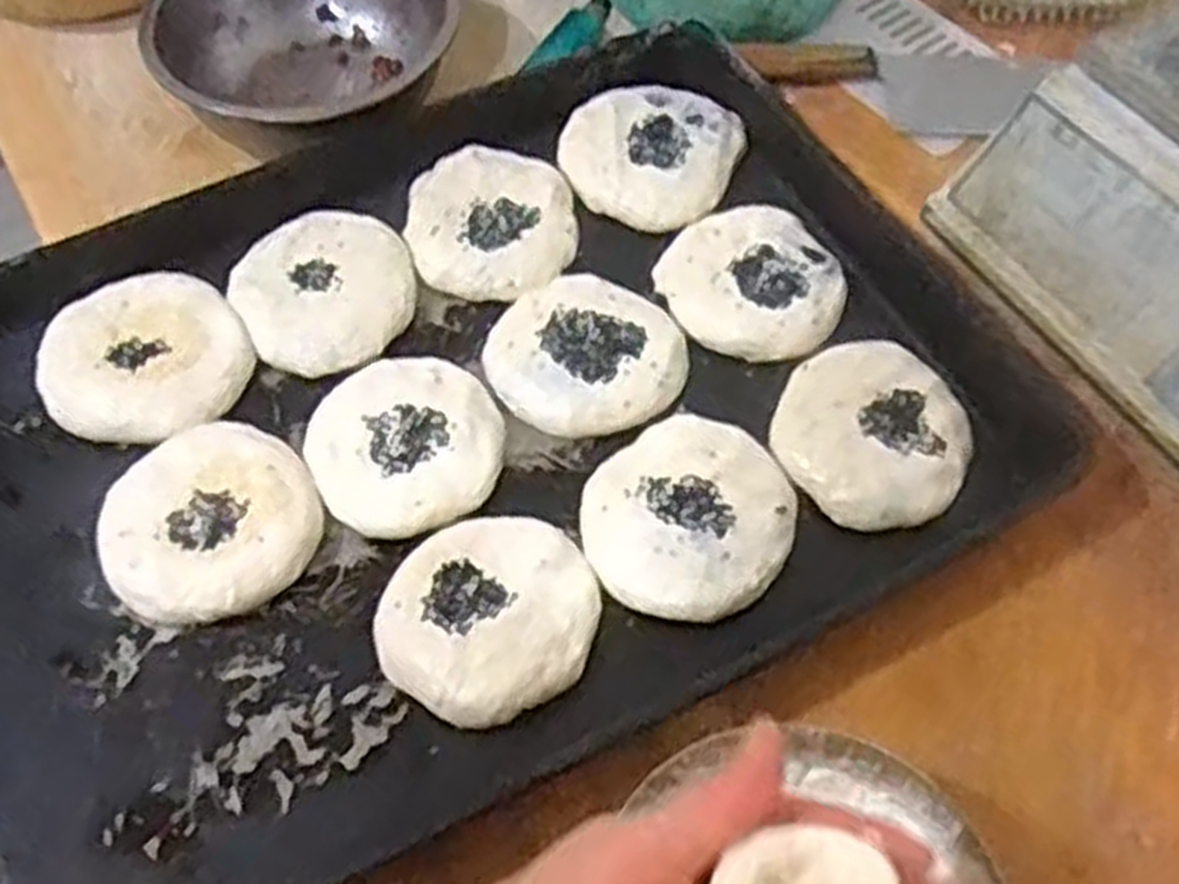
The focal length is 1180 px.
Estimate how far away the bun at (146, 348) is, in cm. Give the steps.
Edge pixels: (36, 359), (257, 359)
Actual span ≈ 12.3 cm
Span in the image = 257 - 36 = 221 px
Depth = focal length * actual span / span in the image = 1180 * 12.3 / 221 = 65.7 cm
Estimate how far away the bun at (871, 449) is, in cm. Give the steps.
Edge pixels: (768, 439), (974, 439)
Actual span ≈ 10.9 cm
Span in the image = 974 - 768 = 206 px
Depth = focal length * actual span / span in the image = 1180 * 10.9 / 206 = 62.4 cm
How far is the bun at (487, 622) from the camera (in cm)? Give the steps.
Edge pixels: (373, 622), (600, 622)
Actual span ≈ 10.9 cm
Span in the image = 600 - 373 = 227 px
Depth = focal length * actual span / span in the image = 1180 * 10.9 / 227 = 56.7 cm
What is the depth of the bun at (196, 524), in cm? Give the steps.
Edge pixels: (96, 524), (325, 524)
Actual span ≈ 11.8 cm
Span in the image = 325 - 96 = 229 px
Depth = focal length * actual span / span in the image = 1180 * 11.8 / 229 = 60.8 cm
